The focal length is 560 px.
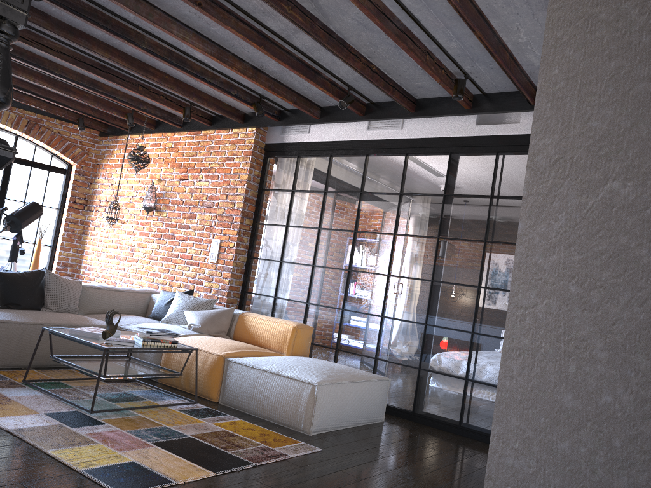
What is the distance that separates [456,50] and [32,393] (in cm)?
363

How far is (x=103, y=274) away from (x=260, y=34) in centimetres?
444

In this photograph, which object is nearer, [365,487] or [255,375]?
[365,487]

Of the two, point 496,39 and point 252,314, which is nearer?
point 496,39

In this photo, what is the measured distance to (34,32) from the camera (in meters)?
4.76

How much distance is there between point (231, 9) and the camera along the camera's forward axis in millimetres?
3799

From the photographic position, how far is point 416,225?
4.99 meters

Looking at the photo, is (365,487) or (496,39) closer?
(365,487)

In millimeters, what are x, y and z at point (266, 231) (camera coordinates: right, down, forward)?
(-634, -171, 6015)

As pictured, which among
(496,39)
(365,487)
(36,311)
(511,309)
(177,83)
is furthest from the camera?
(177,83)

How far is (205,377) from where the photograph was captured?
4.29m

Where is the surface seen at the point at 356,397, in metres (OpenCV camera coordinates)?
(0.23, 1.10, 4.12)

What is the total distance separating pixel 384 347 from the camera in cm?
499

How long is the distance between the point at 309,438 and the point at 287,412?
0.27m

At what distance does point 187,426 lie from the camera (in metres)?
3.47

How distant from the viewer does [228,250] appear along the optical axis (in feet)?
19.7

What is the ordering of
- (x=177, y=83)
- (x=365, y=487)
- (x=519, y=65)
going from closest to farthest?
1. (x=365, y=487)
2. (x=519, y=65)
3. (x=177, y=83)

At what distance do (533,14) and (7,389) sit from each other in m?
4.00

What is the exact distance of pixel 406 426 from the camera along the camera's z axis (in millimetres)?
4481

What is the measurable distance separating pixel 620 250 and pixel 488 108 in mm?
4191

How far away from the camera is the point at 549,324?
0.61 m

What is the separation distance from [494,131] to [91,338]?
3.46m

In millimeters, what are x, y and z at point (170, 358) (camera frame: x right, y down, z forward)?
(-1256, 893, 4555)
